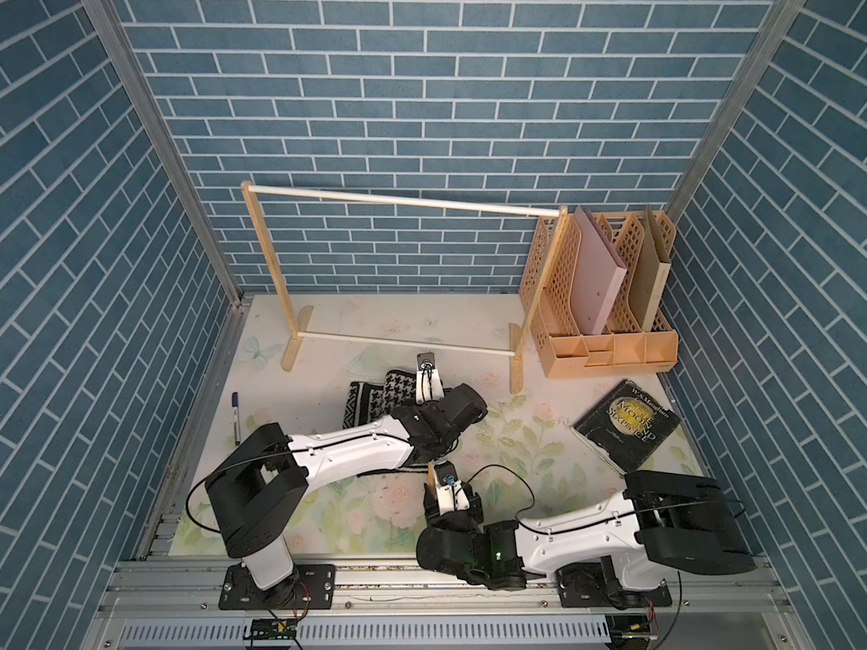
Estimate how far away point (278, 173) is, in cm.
97.4
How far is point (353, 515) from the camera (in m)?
0.836
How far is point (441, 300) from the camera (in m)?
1.237
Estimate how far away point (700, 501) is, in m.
0.469
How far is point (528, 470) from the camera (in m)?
0.896
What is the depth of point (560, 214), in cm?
73.7
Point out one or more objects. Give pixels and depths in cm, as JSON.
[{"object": "tan folder", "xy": [653, 264], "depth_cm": 90.1}, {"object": "pink folder", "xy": [600, 272], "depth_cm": 89.0}]
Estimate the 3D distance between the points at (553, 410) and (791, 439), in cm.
42.6
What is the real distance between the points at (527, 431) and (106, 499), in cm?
85.0
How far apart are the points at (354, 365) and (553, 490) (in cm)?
55.2
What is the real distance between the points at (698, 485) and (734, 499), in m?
0.553
